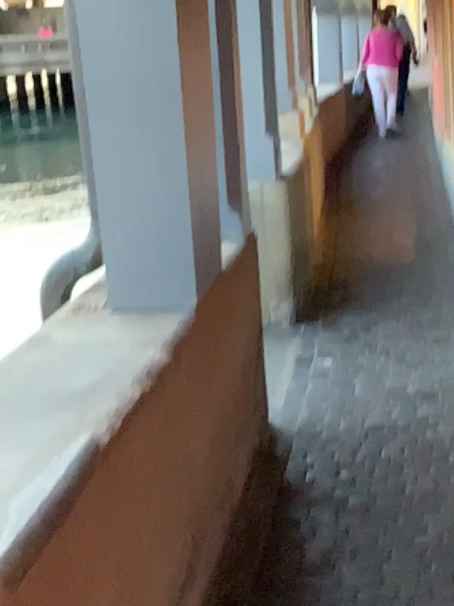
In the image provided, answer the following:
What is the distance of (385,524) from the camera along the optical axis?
11.8 feet

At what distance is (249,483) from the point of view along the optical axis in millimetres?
3952

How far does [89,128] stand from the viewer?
326 cm

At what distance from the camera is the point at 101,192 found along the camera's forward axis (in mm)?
3307

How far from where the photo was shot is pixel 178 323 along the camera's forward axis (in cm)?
327

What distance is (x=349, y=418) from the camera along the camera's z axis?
14.8 ft

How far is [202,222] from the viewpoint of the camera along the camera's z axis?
12.5ft

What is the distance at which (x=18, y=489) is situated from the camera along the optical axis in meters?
1.96

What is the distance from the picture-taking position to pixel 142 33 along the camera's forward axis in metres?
3.24
